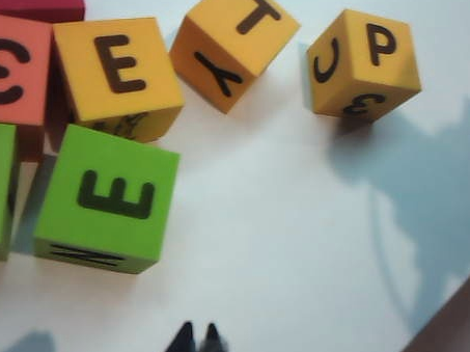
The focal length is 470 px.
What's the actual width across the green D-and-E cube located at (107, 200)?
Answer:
5.0 cm.
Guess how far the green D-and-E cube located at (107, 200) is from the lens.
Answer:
20.0 cm.
